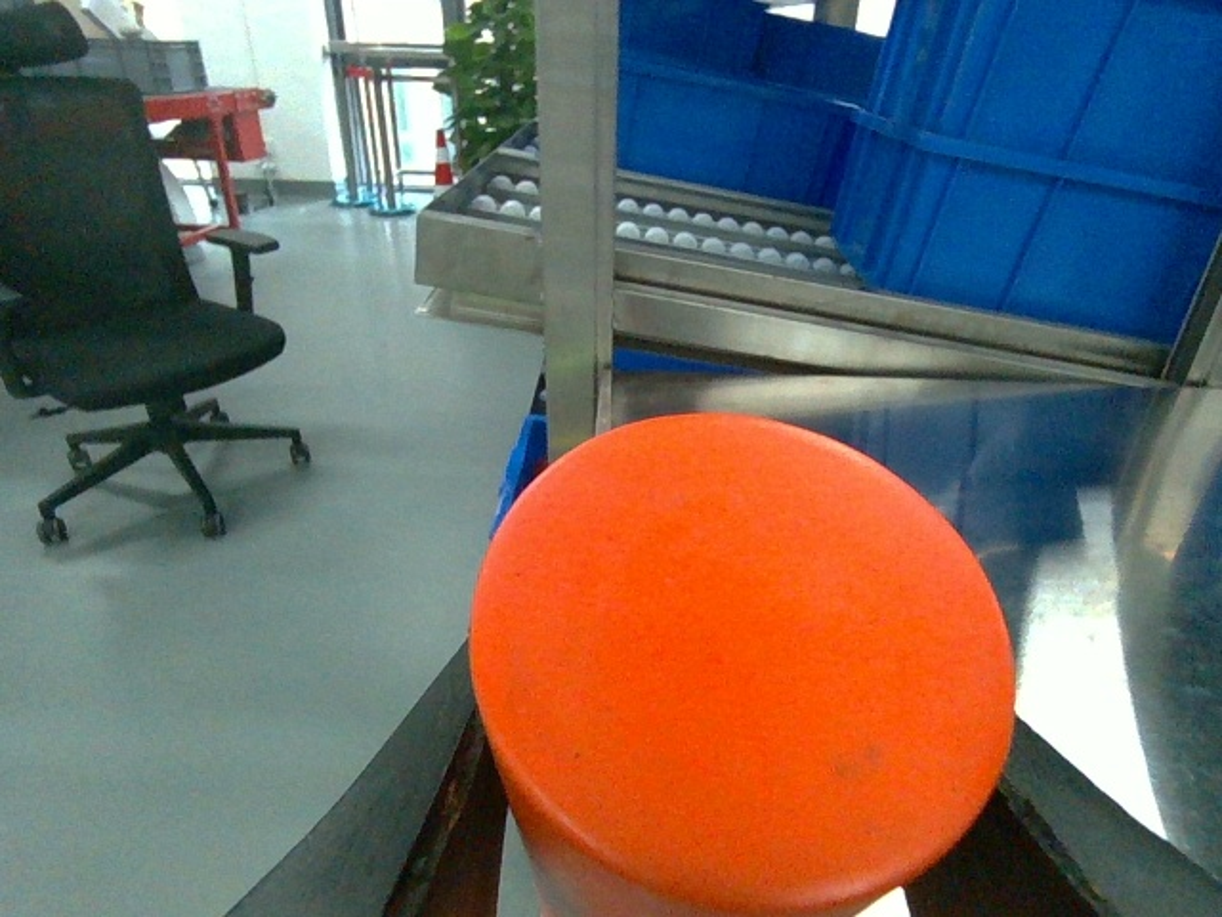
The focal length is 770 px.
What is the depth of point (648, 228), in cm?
100.6
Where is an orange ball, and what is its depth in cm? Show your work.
Position in the image: (739, 633)
Endpoints: (472, 664), (1012, 664)
Span in pixels = 1012 - 472 = 540 px
True span: about 4.6 cm
Depth = focal length * true span / span in pixels = 770 * 4.6 / 540 = 6.6 cm
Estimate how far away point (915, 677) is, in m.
0.062
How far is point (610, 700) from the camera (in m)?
0.062
